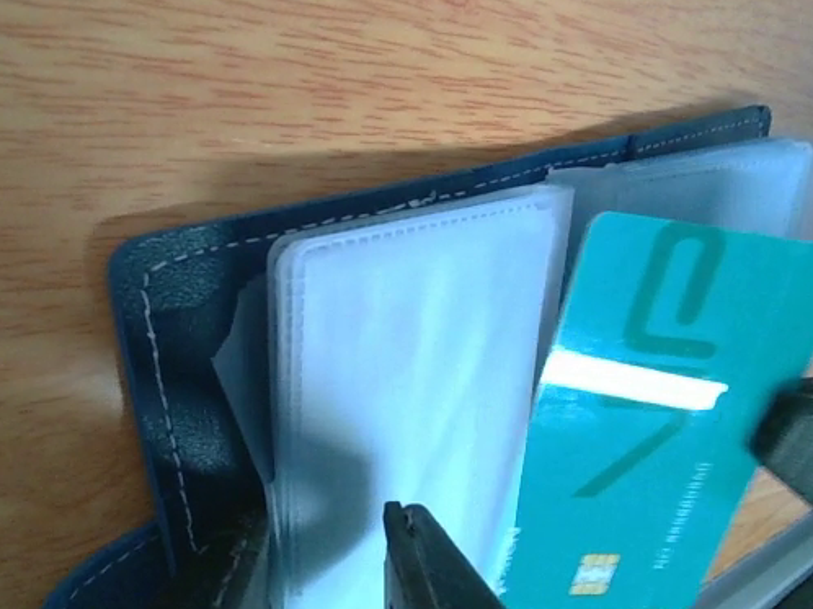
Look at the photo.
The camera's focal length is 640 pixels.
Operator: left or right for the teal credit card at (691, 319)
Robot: right
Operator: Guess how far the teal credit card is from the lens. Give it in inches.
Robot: around 4.4 inches
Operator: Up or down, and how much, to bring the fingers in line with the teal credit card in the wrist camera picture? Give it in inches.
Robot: 0.9 inches up
